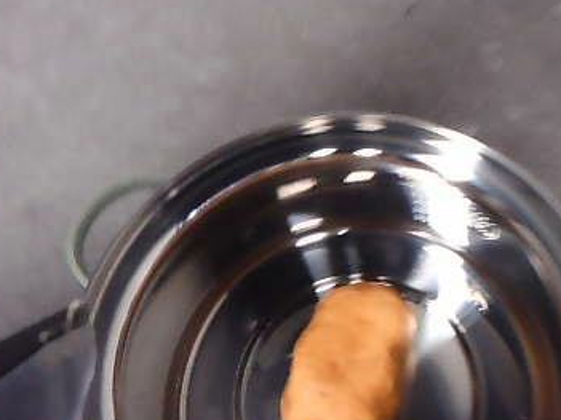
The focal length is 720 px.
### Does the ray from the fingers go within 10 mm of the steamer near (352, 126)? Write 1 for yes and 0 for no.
0

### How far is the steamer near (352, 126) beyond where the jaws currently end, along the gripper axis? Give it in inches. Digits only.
8.9

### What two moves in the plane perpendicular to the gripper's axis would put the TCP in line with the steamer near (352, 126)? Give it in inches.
0.1 right, 1.2 down

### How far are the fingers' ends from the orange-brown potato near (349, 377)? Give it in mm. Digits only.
210

